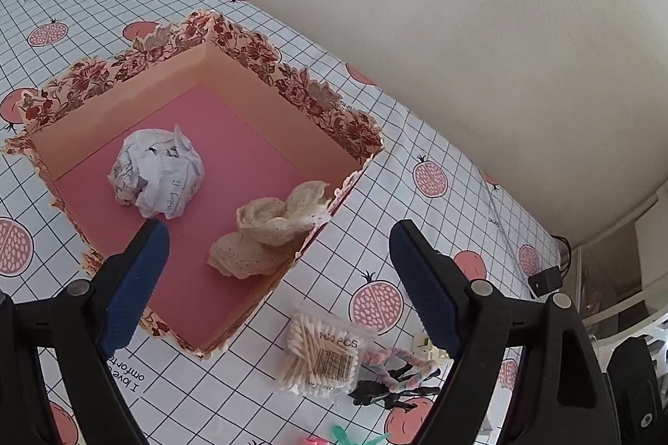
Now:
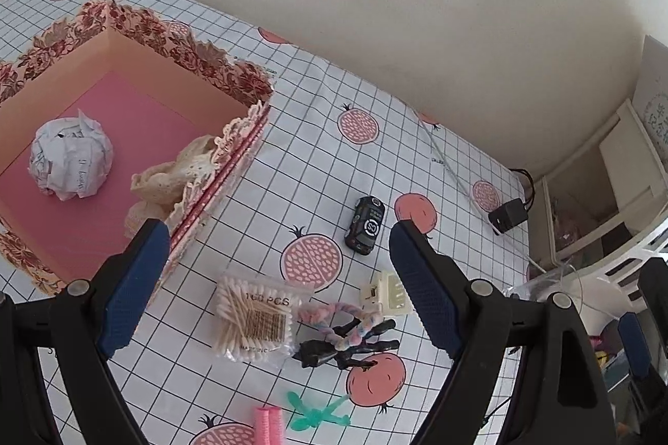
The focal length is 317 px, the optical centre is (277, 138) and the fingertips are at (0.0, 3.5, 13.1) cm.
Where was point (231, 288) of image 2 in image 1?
[306, 325]
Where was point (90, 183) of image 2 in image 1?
[180, 206]
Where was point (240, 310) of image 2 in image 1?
[312, 348]
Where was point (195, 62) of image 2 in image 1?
[302, 98]
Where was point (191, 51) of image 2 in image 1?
[301, 87]
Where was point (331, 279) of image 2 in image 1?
[391, 325]
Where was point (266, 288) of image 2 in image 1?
[336, 328]
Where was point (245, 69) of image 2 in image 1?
[357, 117]
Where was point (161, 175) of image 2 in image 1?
[280, 220]
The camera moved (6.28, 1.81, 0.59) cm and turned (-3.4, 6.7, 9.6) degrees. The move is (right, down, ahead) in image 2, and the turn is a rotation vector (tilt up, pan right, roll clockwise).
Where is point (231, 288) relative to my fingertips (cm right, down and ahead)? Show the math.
Same point in image 1: (306, 325)
Lens distortion: too large to triangulate
Depth by eye ≈ 25.4 cm
Right of the camera ≈ -4.0 cm
Down from the camera ≈ 13.1 cm
Offset = (right, down, depth) - fingertips = (-4.0, 13.1, 25.4) - (0.0, 3.5, 13.1) = (-4.0, 9.6, 12.3) cm
Would closing now pinch that exact spot? no
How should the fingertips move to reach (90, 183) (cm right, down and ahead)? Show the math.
Same point in image 1: (180, 206)
Lens distortion: too large to triangulate
Depth by eye ≈ 24.9 cm
Right of the camera ≈ -16.8 cm
Down from the camera ≈ 4.0 cm
Offset = (right, down, depth) - fingertips = (-16.8, 4.0, 24.9) - (0.0, 3.5, 13.1) = (-16.8, 0.5, 11.8) cm
Would closing now pinch that exact spot? no
